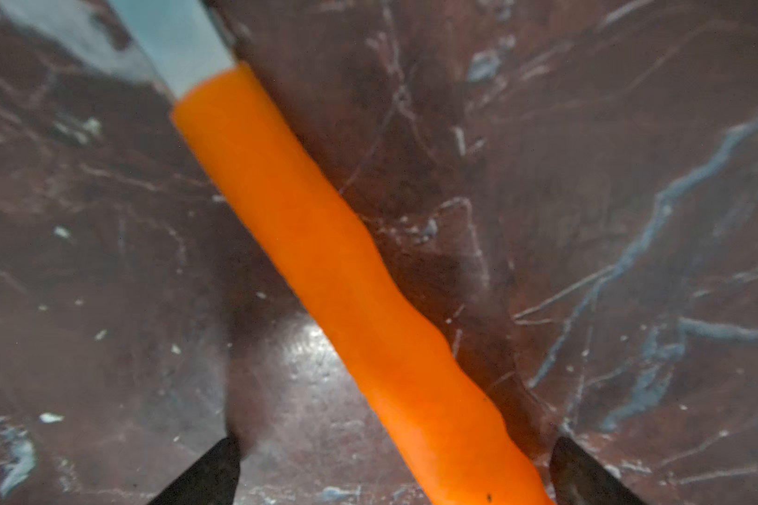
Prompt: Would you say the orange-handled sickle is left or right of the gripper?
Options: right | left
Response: right

